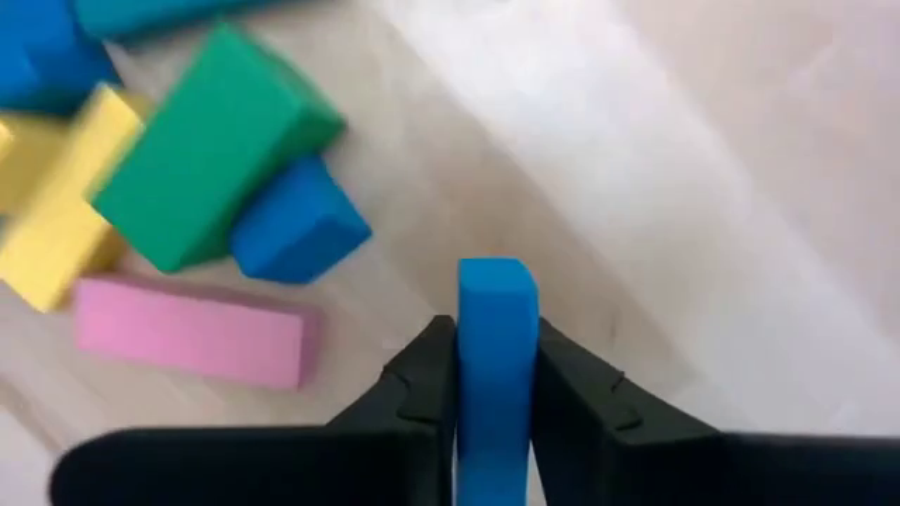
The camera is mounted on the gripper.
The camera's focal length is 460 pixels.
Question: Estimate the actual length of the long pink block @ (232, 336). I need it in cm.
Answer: I make the long pink block @ (232, 336) about 7.7 cm.

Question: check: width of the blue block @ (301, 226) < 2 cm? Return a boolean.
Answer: false

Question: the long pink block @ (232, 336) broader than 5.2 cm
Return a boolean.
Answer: false

